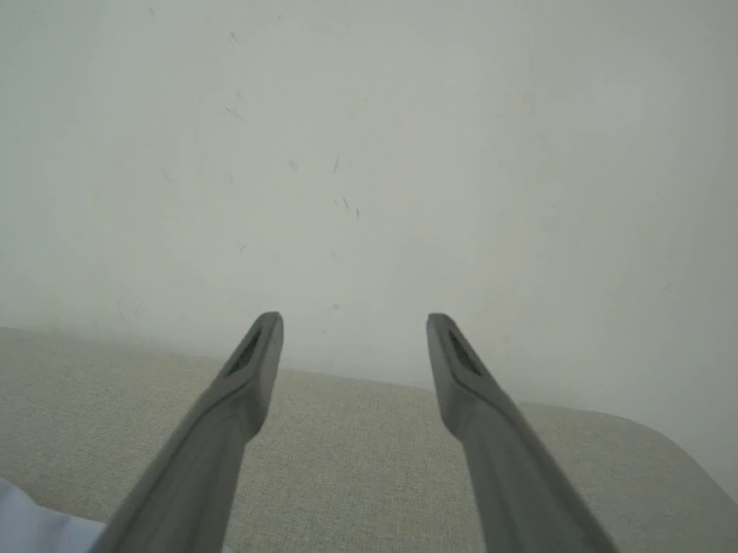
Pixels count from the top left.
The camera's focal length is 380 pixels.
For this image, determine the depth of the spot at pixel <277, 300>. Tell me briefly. The spot at pixel <277, 300> sits about 23.8 in away.
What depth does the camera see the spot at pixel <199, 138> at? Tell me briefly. I'd say 20.6 in.
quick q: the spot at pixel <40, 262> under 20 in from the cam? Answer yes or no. No.
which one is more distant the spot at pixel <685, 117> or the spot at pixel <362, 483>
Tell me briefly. The spot at pixel <685, 117> sits farther back.
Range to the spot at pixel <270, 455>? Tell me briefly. 12.9 in, roughly.
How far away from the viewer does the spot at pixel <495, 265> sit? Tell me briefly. The depth is 21.0 in.
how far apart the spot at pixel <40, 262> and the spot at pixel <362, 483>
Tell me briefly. I'd say 28.3 in.
